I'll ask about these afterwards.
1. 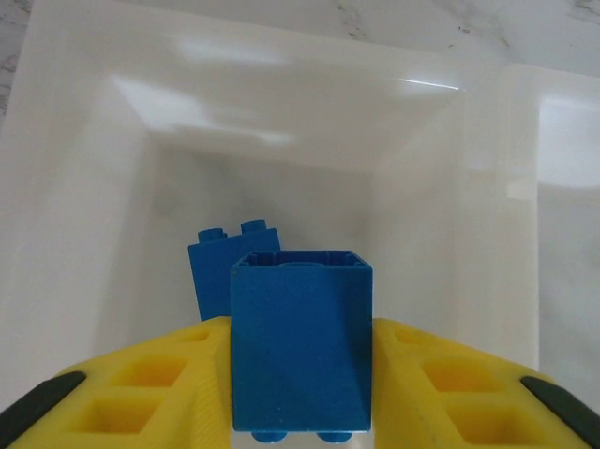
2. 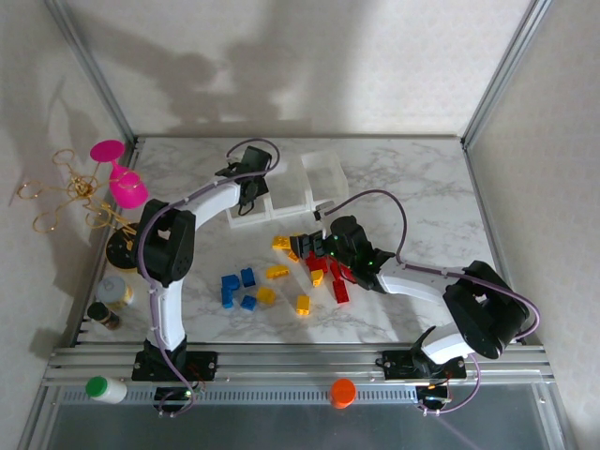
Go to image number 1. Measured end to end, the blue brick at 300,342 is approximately 2.0 inches.
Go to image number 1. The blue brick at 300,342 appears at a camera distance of 3.2 inches.
